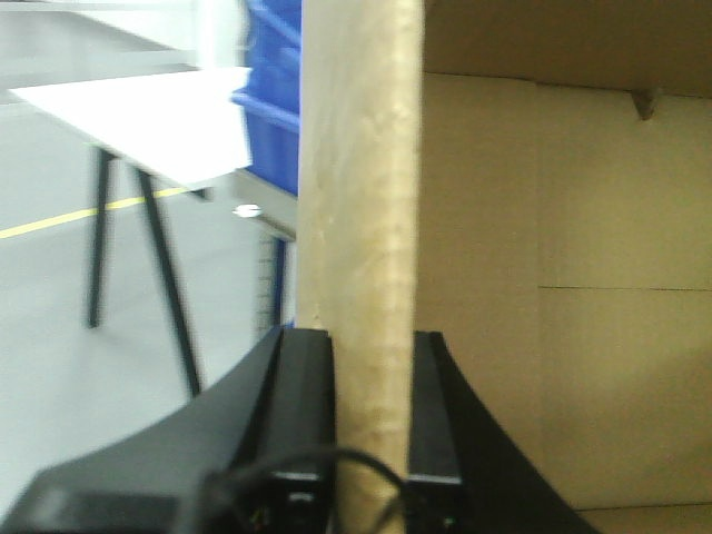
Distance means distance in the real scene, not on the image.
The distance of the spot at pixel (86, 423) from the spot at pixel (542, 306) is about 153 centimeters.
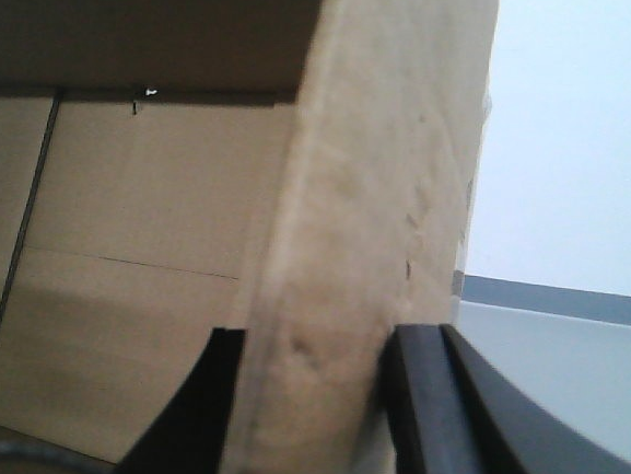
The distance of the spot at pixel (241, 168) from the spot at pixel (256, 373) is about 32 centimeters.
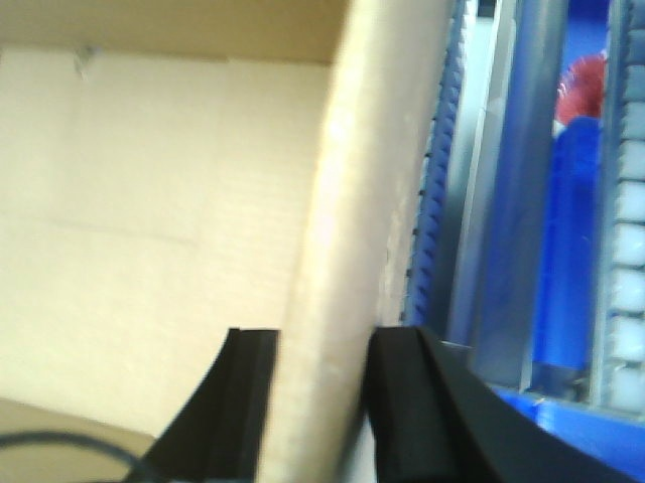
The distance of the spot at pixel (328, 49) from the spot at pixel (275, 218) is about 11 centimeters.
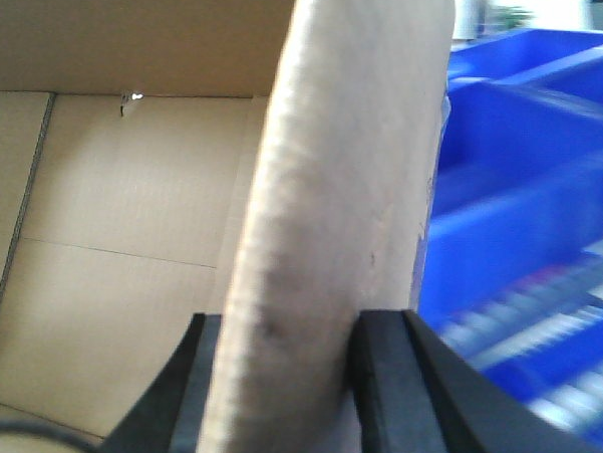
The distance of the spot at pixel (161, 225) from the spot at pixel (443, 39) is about 25 centimeters.
